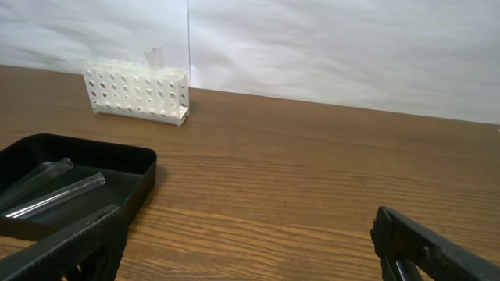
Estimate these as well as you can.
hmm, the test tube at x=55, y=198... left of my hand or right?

left

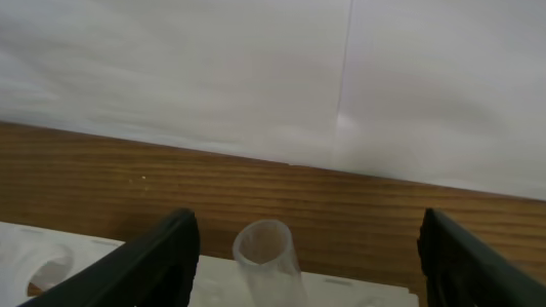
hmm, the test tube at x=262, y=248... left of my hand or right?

left

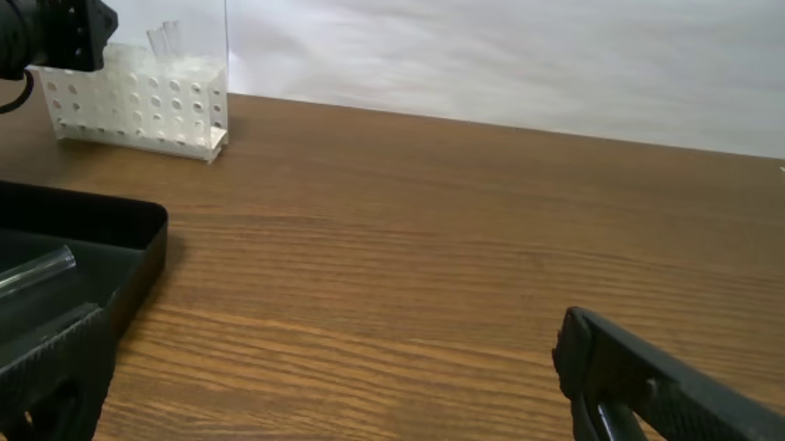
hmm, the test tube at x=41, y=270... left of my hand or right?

left

